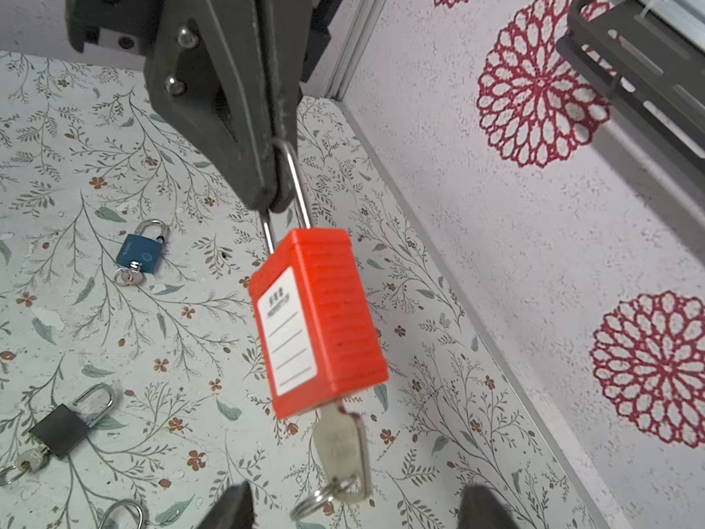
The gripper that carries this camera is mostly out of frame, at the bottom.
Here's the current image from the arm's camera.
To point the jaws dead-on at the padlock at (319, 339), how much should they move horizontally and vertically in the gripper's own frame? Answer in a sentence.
Relative to where the gripper currently aims, the padlock at (319, 339) lies 9 millimeters left and 24 millimeters up.
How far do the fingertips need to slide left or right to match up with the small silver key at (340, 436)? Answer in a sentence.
Centering the tool tip on the small silver key at (340, 436) calls for a sideways translation of 4 millimeters left.
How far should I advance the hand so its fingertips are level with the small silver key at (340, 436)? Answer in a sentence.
In the gripper's forward direction, the gap from the tips to the small silver key at (340, 436) measures 24 millimeters.
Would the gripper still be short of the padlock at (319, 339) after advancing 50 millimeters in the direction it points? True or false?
false
